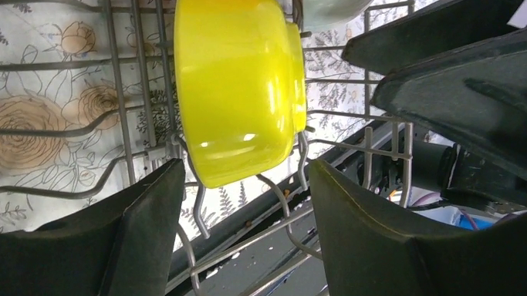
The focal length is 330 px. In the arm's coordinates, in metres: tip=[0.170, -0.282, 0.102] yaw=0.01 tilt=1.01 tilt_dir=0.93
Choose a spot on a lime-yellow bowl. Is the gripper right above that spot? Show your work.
Lime-yellow bowl: pixel (238, 56)
Where the gripper would land: (244, 160)
Offset right in the image: about -0.009 m
Offset up in the image: about 0.046 m
Image right, in the arm's axes = (cos(yaw), sin(yaw)) = (cos(0.01), sin(0.01)) = (1.000, 0.010)
Image up, in the arm's axes = (-sin(yaw), cos(yaw)) = (-0.010, 1.000)
Move = offset right * image right + offset up * image up = -0.009 * (1.000, 0.010) + 0.046 * (-0.010, 1.000) = (-0.009, 0.046) m
Goal = tip + move = (0.170, -0.282) + (-0.009, 0.046) = (0.161, -0.236) m
Length of the move = sqrt((-0.009)^2 + 0.046^2) = 0.047 m
Lined up (within 0.02 m)? 0.047 >= 0.02, so no
